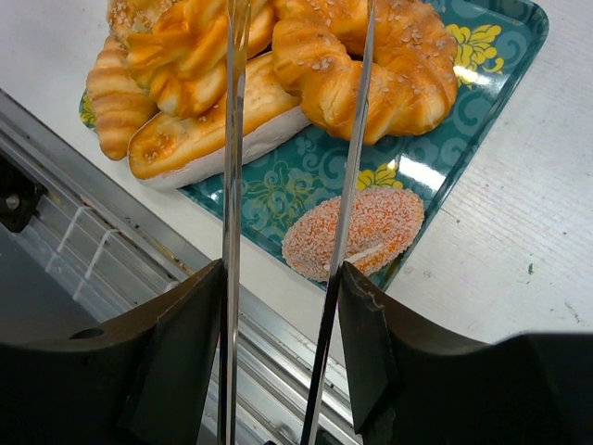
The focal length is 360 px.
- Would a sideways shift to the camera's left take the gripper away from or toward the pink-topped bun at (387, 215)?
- Away from
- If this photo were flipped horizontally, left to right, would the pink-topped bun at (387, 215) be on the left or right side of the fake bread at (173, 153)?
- Left
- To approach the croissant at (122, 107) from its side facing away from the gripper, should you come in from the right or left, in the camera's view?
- Left
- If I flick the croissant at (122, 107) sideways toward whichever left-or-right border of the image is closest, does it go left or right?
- Left
